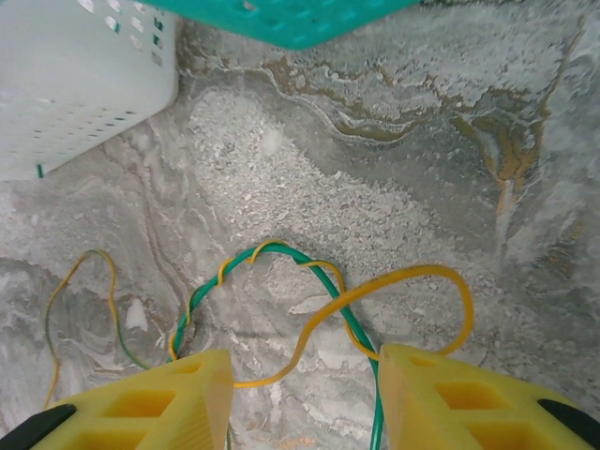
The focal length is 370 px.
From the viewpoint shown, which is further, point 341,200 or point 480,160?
point 341,200

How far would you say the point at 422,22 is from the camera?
12.9 centimetres

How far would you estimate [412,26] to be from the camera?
131mm

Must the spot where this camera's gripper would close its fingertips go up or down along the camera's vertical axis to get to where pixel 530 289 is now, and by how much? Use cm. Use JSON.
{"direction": "up", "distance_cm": 1.8}

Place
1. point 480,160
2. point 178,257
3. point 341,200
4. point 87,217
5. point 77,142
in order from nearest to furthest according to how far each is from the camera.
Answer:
point 480,160 → point 341,200 → point 178,257 → point 77,142 → point 87,217

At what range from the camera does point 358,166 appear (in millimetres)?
137

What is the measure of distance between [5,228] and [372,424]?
38.9 cm

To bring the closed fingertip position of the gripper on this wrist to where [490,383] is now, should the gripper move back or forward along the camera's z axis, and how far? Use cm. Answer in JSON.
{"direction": "back", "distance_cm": 2.4}

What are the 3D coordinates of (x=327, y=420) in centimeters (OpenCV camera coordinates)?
(0.9, 7.0, 13.1)

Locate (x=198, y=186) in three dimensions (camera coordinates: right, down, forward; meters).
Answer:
(-0.053, -0.020, 0.189)

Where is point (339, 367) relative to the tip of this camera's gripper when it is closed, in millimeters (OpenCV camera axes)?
(13, 16, 37)

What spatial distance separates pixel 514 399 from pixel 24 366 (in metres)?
0.345

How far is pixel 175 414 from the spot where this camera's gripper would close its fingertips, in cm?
3.9

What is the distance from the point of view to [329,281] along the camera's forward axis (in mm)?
136

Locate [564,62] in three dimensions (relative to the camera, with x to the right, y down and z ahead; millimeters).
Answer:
(75, -46, 103)

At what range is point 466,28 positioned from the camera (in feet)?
0.394

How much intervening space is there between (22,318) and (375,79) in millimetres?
330

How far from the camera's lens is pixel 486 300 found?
0.350ft

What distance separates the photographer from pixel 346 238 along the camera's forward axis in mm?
136

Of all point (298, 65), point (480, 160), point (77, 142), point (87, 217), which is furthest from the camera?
point (87, 217)

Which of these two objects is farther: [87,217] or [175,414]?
[87,217]

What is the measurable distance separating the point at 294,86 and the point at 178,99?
0.085m

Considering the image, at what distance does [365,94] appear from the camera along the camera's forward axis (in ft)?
0.457

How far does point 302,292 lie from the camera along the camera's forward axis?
144 millimetres

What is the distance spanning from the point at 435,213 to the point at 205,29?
16.6cm

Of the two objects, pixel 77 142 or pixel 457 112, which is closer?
pixel 457 112

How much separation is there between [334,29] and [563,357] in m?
0.131
